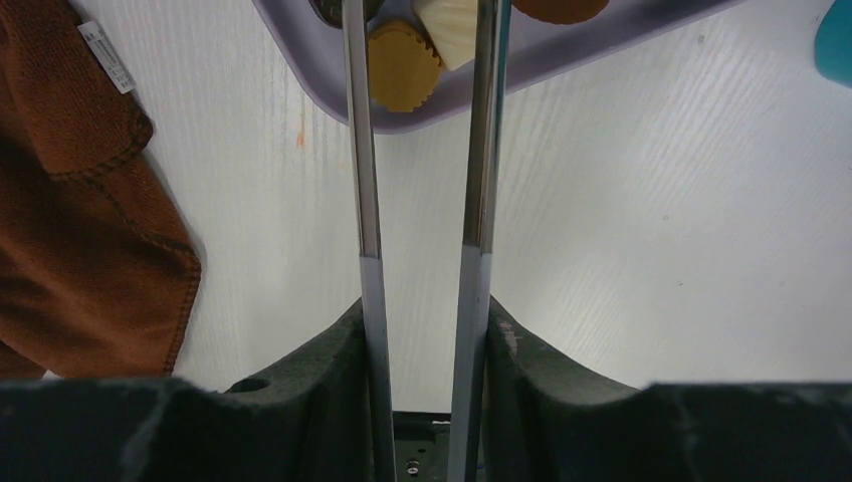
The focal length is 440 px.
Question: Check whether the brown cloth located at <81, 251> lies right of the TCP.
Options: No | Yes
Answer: No

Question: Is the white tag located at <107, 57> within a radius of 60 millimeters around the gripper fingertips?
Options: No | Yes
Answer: No

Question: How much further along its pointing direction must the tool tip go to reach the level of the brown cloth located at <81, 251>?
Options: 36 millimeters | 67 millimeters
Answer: 36 millimeters

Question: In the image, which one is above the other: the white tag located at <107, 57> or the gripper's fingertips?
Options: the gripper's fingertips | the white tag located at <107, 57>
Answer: the white tag located at <107, 57>

